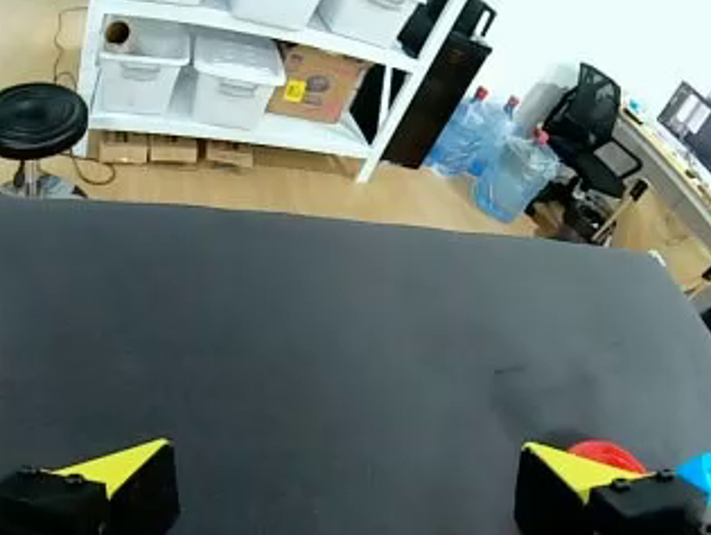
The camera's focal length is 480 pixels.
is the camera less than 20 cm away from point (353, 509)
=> no
